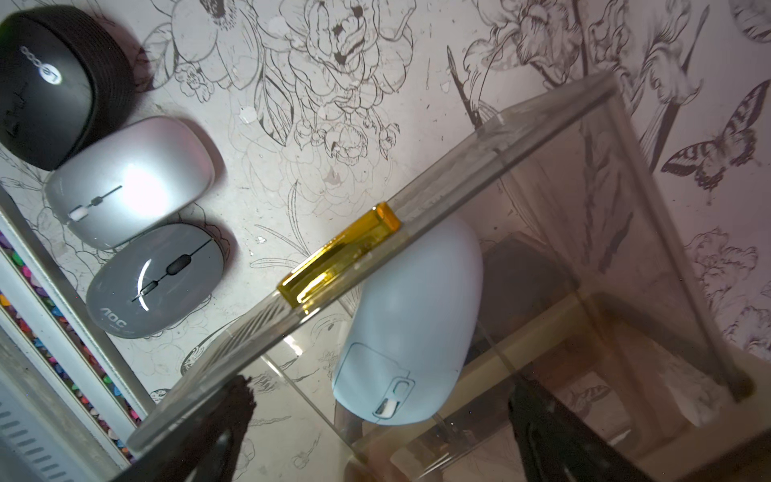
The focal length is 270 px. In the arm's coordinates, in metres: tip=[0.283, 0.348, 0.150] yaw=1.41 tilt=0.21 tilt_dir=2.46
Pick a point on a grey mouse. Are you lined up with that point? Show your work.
Grey mouse: at (162, 275)
Going straight down, the gripper lands at: (362, 251)
Offset right in the image ~ -0.143 m
Offset up in the image ~ -0.004 m
Image right, in the arm's axes = (cos(yaw), sin(yaw)) = (cos(1.41), sin(1.41)) = (0.160, 0.987)
Image up, in the arm's axes = (-sin(yaw), cos(yaw)) = (-0.987, 0.160)
Move = offset right * image right + offset up * image up = -0.143 * (0.160, 0.987) + (-0.004) * (-0.987, 0.160) = (-0.019, -0.142) m
Goal = tip + move = (0.283, 0.348) + (-0.019, -0.142) = (0.264, 0.206) m
Distance to move = sqrt((-0.019)**2 + (-0.142)**2) = 0.143 m
Lined up (within 0.02 m)? 0.143 >= 0.02, so no
